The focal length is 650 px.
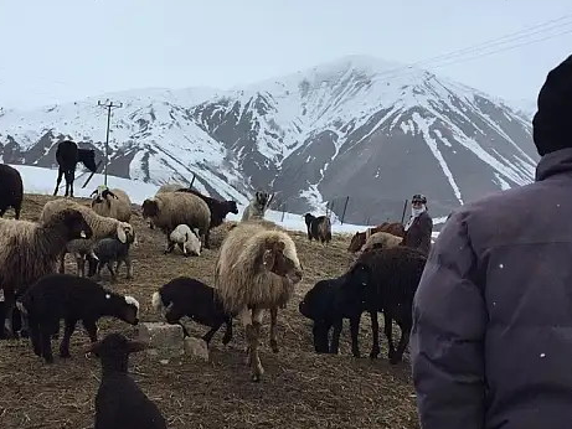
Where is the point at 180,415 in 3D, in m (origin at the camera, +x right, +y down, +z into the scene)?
(-0.91, 1.75, 5.58)

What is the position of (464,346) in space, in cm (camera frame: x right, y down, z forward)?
(53, 39, 199)

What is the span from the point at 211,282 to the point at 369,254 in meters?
3.43

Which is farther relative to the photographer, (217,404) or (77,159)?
(77,159)

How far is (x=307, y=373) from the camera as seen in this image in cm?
714

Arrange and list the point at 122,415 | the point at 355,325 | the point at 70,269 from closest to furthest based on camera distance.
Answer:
the point at 122,415, the point at 355,325, the point at 70,269

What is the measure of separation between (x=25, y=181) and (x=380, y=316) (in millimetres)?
20988

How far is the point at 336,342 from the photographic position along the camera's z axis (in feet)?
29.2

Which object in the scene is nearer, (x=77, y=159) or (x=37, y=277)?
(x=37, y=277)

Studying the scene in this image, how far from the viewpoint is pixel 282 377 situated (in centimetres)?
691

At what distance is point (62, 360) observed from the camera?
6.72 metres

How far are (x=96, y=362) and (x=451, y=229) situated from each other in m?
5.53

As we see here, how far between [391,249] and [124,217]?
847 cm

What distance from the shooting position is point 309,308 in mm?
9141

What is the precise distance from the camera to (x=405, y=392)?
7186mm

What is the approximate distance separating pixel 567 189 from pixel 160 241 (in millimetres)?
13901

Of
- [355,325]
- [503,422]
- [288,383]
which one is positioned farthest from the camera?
[355,325]

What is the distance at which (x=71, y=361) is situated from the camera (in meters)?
6.72

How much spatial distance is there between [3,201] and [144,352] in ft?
26.4

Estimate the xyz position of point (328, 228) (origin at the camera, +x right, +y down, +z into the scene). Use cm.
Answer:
(125, 43, 1970)

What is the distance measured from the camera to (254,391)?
6.45m

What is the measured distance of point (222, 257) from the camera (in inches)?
320

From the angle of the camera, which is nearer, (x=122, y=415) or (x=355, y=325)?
(x=122, y=415)
